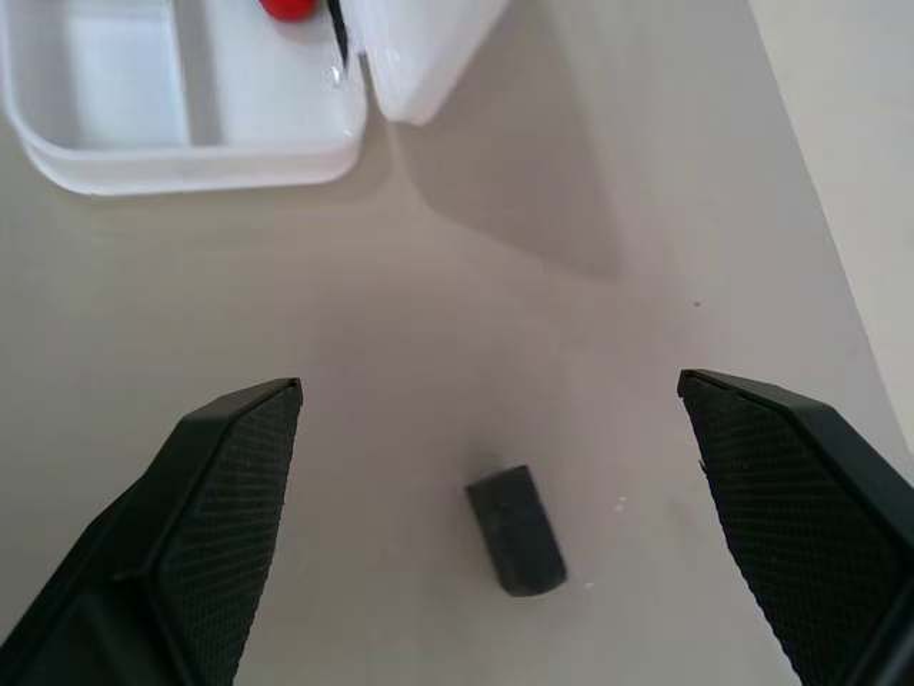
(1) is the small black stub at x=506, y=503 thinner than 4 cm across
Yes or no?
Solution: yes
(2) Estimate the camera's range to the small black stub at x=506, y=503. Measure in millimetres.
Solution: 140 mm
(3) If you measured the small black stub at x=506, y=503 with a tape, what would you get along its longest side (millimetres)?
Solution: 29 mm
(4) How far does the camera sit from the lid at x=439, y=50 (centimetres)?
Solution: 13.1 cm
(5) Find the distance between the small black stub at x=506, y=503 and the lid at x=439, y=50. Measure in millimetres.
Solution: 110 mm
